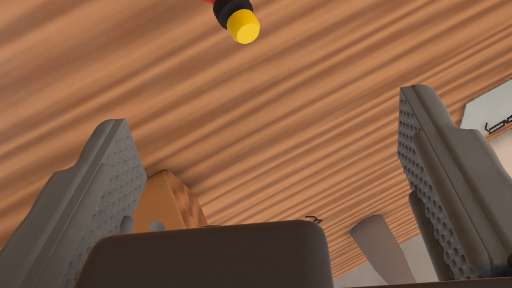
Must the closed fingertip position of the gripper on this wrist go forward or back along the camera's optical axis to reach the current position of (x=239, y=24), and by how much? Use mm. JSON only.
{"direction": "forward", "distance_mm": 152}

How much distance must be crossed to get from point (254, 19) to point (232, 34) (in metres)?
0.02

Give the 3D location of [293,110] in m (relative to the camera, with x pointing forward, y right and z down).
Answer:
(0.727, 0.062, -0.056)

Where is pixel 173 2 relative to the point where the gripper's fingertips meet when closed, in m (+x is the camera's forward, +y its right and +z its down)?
(0.316, -0.092, -0.150)

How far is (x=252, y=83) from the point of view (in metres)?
0.63

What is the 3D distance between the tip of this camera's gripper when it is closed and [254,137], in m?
0.58

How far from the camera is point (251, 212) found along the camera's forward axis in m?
0.96

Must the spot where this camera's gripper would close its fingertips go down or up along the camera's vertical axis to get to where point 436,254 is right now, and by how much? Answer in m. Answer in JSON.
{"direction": "down", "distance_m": 0.032}

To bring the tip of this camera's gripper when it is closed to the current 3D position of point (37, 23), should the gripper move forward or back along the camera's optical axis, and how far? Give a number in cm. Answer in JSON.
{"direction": "forward", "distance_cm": 27.1}

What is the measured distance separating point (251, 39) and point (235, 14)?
21 mm

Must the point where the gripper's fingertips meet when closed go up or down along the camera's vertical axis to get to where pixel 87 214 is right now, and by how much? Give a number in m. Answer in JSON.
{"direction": "down", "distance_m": 0.022}

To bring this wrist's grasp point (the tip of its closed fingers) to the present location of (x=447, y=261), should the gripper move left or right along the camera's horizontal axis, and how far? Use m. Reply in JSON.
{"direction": "right", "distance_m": 0.046}

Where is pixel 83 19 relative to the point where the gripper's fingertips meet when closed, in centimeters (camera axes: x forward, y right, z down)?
(28.8, -17.9, -12.4)

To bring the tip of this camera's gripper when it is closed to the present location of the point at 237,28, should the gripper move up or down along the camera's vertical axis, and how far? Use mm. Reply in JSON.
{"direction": "up", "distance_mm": 79}

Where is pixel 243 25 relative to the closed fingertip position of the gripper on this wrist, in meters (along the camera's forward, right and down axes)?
(0.151, -0.012, -0.081)

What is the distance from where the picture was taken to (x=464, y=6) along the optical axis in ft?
2.30

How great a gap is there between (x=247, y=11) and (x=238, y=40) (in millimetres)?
22

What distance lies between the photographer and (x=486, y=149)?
0.11 m

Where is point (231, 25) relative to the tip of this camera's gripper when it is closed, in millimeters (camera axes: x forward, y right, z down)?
(156, -20, -82)

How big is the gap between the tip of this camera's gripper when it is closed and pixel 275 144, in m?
0.63
